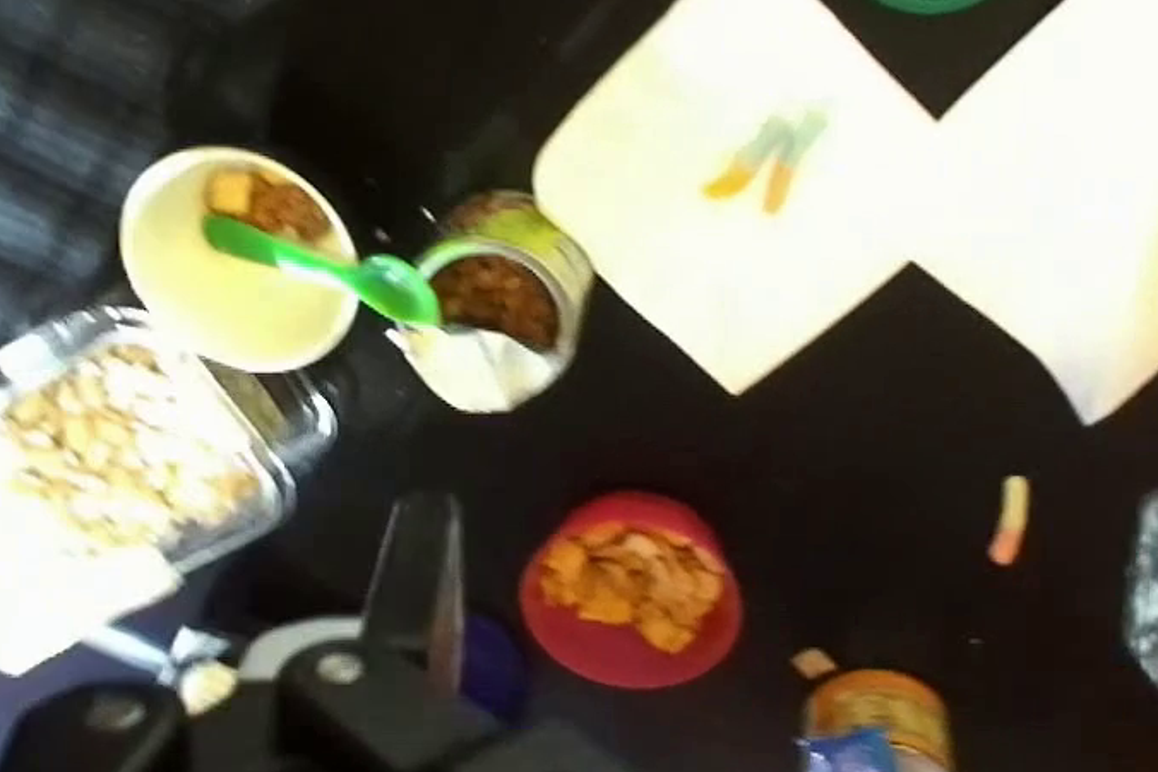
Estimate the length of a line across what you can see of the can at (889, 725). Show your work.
Real size ≈ 8.9 cm
Edge pixels: (820, 683), (954, 765)
Apparent size = √((954 − 820)² + (765 − 683)²) = 157 px
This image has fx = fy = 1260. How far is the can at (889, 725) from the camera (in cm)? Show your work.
Depth = focal length × real size / apparent size = 1260 × 8.9 / 157 = 71.4 cm
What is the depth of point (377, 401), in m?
0.71
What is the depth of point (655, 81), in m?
0.59
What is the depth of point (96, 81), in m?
0.63
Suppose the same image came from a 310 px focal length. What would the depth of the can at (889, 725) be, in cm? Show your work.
Depth = focal length × real size / apparent size = 310 × 8.9 / 157 = 17.6 cm
